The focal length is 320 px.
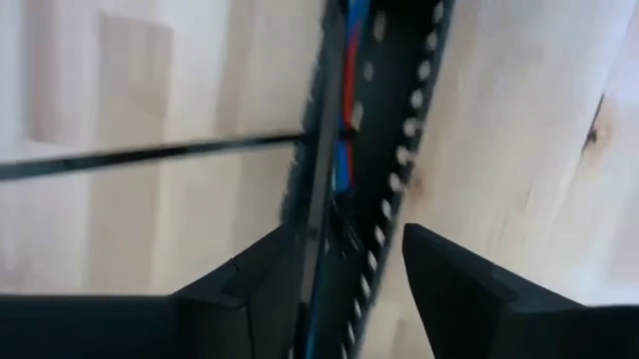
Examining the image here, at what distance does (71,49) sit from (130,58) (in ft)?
0.111

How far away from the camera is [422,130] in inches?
7.88

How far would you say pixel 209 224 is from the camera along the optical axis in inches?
7.98

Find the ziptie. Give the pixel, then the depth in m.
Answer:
(151, 154), 0.196 m

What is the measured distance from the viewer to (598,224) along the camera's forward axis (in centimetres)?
21.9

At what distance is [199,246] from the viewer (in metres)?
0.205

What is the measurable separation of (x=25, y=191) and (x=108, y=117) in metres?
0.072

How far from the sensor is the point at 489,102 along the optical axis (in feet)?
0.656

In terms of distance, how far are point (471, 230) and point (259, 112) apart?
158mm

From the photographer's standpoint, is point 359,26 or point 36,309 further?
point 359,26

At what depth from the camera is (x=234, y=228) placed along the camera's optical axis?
205 millimetres

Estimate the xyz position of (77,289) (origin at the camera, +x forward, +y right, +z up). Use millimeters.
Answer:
(211, -161, -70)

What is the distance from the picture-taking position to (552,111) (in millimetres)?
203

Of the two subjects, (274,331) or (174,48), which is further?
(174,48)

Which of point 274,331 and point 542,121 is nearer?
point 274,331

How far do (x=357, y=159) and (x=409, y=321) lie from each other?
0.122m

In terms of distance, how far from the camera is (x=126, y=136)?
195 mm

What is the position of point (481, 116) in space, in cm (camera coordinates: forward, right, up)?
(20.1, 10.0, 4.2)
